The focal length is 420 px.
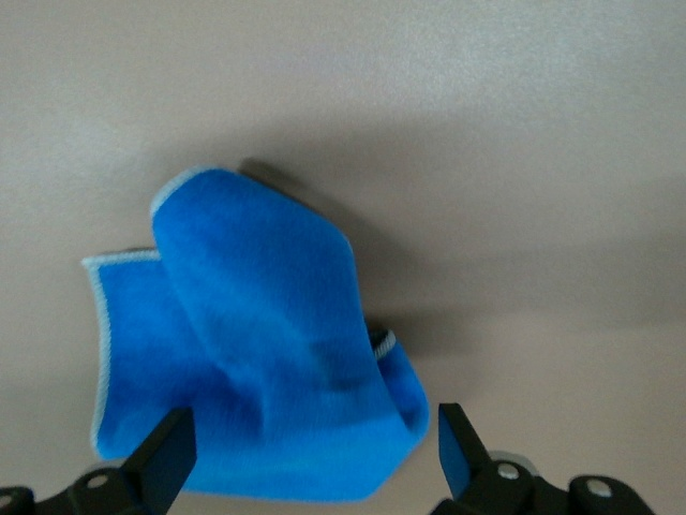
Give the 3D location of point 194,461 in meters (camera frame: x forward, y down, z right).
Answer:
(0.149, 0.073, -0.054)

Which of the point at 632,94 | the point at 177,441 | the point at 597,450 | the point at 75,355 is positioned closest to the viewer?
the point at 177,441

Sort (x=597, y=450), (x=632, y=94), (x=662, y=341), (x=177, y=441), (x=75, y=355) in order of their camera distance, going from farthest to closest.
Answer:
(x=75, y=355) > (x=597, y=450) > (x=662, y=341) > (x=632, y=94) > (x=177, y=441)

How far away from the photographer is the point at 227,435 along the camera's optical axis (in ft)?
0.676

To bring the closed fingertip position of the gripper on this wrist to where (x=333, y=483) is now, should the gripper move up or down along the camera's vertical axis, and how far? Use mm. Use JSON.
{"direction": "down", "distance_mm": 69}

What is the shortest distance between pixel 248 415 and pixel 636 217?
0.210m

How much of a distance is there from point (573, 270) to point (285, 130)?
0.158m

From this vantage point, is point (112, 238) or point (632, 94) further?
point (112, 238)

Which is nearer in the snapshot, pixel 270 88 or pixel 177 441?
pixel 177 441

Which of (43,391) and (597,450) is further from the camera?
(43,391)

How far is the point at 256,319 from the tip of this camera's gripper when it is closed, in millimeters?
50

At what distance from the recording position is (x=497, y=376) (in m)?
0.232

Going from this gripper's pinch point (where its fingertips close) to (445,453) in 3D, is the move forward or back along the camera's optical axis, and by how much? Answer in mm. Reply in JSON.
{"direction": "back", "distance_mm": 25}

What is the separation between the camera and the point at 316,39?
0.606 ft

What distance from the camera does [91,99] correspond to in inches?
8.16

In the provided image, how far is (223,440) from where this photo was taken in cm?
20.6

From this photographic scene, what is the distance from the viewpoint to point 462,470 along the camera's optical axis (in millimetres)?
118

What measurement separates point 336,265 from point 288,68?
9.3 cm

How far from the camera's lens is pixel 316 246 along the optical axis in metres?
0.191

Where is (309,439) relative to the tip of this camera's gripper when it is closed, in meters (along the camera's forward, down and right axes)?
(0.022, 0.021, -0.005)

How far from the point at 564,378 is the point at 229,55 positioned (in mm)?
239

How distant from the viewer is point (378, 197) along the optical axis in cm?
20.6

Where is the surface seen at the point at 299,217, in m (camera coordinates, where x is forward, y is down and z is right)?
(0.196, -0.020, -0.022)

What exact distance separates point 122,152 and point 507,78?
0.630 feet

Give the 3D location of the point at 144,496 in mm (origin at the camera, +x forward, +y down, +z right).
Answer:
(112, 64, -55)

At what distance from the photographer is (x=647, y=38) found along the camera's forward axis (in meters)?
0.168

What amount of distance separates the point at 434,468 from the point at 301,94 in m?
0.232
